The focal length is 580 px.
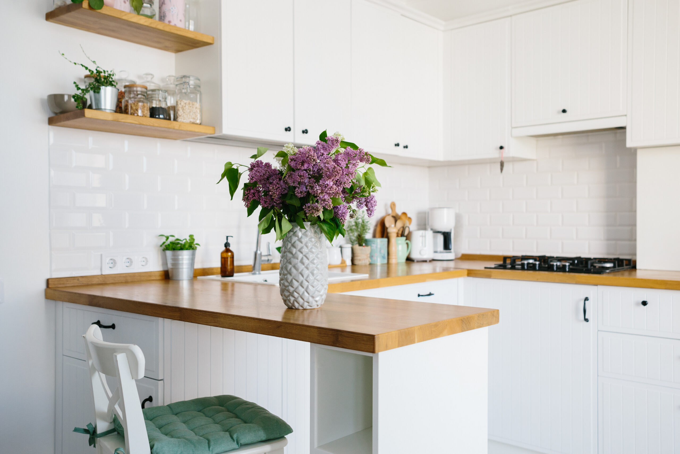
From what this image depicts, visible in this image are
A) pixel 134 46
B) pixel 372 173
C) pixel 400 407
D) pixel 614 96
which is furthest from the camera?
pixel 614 96

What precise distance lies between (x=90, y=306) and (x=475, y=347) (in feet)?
4.56

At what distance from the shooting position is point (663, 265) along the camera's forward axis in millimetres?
3035

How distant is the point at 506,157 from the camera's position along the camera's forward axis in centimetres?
356

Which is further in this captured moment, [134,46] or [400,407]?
[134,46]

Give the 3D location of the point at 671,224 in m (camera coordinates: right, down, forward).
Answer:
(1.74, -0.01, 3.02)

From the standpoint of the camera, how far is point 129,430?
4.27ft

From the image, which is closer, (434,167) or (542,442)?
(542,442)

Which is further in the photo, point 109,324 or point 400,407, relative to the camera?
point 109,324

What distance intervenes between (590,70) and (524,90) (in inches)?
14.8

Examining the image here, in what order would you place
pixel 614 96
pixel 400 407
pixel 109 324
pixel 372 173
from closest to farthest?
1. pixel 400 407
2. pixel 372 173
3. pixel 109 324
4. pixel 614 96

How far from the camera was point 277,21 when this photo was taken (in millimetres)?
2719

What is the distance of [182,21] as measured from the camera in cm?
250

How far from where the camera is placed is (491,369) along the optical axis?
311 centimetres

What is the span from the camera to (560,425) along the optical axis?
287cm

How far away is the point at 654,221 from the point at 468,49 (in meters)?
1.51

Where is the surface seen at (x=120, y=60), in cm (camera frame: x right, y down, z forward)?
(-97, -74, 255)

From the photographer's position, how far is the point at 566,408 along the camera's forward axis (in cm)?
284

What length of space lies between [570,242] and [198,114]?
7.64ft

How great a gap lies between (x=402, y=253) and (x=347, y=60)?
4.19 feet

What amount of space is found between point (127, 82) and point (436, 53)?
205 centimetres

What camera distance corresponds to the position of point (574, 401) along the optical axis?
9.23 feet

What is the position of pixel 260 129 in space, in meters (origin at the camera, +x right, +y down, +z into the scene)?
(-0.36, -0.45, 2.64)
